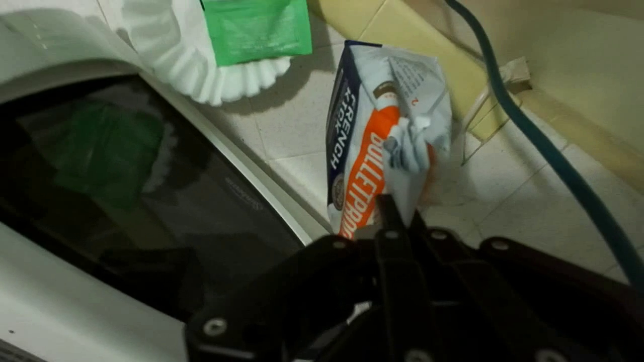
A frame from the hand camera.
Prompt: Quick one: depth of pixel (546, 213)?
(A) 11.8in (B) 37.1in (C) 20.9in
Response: (A) 11.8in

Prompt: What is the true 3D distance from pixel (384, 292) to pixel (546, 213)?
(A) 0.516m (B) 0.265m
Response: (B) 0.265m

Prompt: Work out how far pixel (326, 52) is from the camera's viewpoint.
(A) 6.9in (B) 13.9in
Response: (B) 13.9in

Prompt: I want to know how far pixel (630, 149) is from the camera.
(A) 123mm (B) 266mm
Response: (B) 266mm

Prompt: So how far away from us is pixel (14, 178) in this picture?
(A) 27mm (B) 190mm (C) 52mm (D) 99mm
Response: (B) 190mm

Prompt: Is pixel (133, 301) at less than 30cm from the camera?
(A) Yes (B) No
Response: (A) Yes

